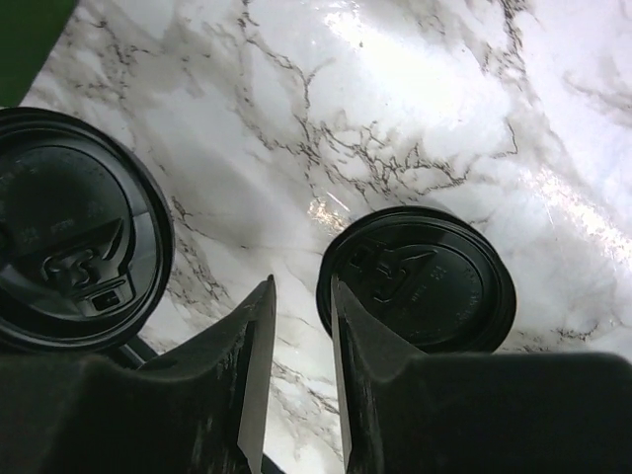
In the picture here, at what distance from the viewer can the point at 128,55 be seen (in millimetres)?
229

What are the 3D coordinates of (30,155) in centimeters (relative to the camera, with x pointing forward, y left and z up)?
(14.6, 11.0, 3.2)

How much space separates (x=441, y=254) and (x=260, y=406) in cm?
11.2

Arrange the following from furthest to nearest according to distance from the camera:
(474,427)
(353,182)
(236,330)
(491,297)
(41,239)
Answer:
(353,182)
(491,297)
(41,239)
(236,330)
(474,427)

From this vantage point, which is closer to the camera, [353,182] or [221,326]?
[221,326]

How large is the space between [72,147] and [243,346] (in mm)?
108

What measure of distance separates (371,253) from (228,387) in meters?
0.127

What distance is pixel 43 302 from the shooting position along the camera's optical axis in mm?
159

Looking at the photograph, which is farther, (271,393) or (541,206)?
(271,393)

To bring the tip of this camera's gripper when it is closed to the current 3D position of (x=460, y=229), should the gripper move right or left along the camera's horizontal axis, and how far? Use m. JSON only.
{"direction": "right", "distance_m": 0.071}

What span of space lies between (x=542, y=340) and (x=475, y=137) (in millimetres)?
113

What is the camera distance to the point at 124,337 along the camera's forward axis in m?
0.153

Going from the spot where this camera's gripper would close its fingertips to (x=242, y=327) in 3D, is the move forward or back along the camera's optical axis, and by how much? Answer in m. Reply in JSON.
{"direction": "back", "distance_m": 0.050}

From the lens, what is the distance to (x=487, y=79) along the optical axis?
0.183 meters

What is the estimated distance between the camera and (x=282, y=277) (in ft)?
0.775

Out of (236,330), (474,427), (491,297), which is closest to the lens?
(474,427)

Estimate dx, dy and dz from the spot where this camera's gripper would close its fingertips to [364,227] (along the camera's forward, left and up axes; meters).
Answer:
(0.037, -0.028, 0.025)

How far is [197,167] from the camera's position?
234 millimetres

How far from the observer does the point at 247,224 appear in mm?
234

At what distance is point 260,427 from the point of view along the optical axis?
111 millimetres

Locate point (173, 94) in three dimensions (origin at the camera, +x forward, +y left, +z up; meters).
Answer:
(0.227, 0.086, 0.085)

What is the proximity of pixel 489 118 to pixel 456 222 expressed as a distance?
54mm

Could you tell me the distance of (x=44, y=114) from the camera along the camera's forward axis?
13.5cm

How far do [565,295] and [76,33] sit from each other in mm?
317

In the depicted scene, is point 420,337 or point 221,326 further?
point 420,337

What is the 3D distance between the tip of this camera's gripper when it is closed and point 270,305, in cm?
2.0

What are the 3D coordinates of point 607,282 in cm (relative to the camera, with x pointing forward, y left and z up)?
(18.9, -14.3, -2.2)
